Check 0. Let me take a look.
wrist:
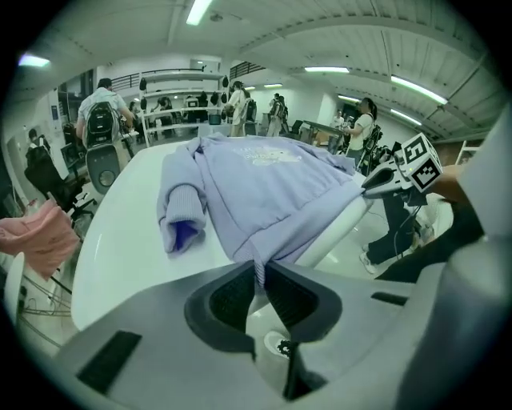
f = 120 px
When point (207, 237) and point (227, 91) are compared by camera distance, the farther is point (227, 91).
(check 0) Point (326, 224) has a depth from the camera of 17.3 centimetres.
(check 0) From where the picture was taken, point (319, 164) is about 33.4 centimetres away.
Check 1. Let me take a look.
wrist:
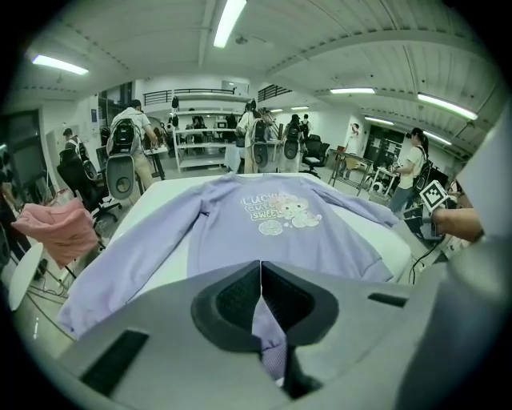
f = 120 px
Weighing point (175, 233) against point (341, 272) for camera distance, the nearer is point (341, 272).
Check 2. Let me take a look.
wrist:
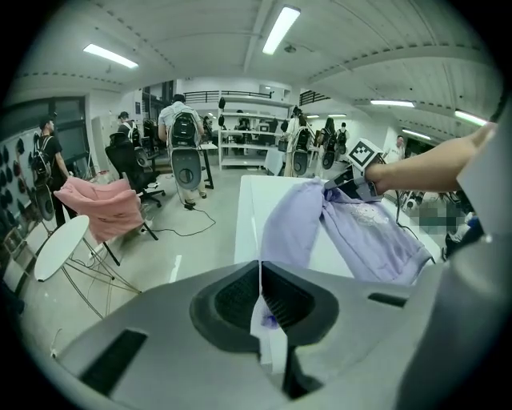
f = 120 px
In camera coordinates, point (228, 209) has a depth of 170.1 centimetres.
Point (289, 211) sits 33.4 centimetres from the camera.
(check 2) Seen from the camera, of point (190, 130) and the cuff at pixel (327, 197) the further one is point (190, 130).
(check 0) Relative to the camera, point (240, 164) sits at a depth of 28.8 centimetres.
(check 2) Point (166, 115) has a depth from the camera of 100.2 centimetres.
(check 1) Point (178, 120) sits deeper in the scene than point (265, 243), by 188.1 centimetres.
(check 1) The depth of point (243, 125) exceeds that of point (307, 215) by 163.5 centimetres.
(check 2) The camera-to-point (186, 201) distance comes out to 163.5 centimetres.
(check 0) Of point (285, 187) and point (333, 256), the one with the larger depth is point (333, 256).
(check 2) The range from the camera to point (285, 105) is 274.4 centimetres.
